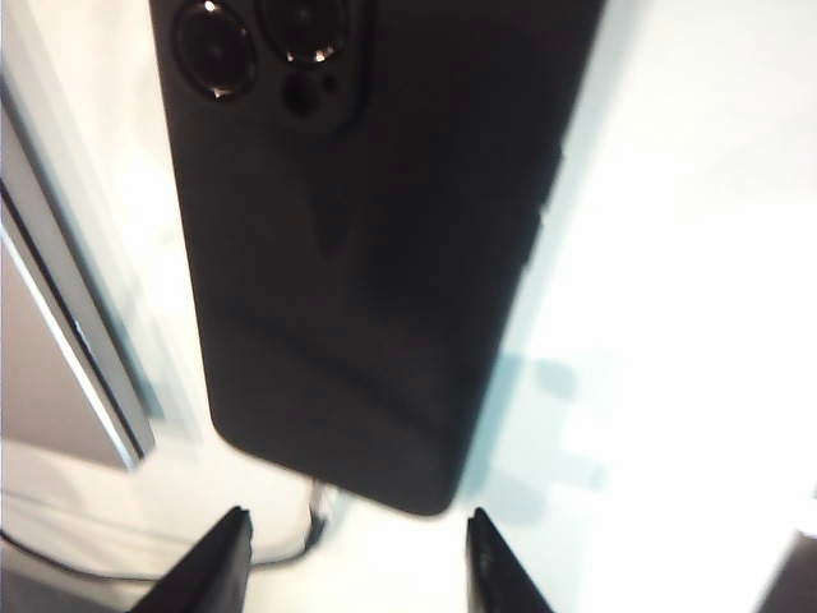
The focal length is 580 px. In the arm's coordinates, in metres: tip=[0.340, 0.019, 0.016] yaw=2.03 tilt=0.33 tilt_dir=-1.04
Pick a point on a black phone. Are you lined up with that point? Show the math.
Black phone: pixel (367, 153)
Where the gripper would land: (448, 359)
Offset right in the image: about -0.017 m
Offset up in the image: about 0.047 m
Image right, in the arm's axes = (cos(yaw), sin(yaw)) = (cos(2.03), sin(2.03)) = (-0.443, 0.896)
Image up, in the arm's axes = (-sin(yaw), cos(yaw)) = (-0.896, -0.443)
Move = offset right * image right + offset up * image up = -0.017 * (-0.443, 0.896) + 0.047 * (-0.896, -0.443) = (-0.035, -0.036) m
New position = tip + move = (0.340, 0.019) + (-0.035, -0.036) = (0.305, -0.017) m
Length of the move = sqrt((-0.035)^2 + (-0.036)^2) = 0.050 m
Lined up (within 0.02 m)? 0.050 >= 0.02, so no
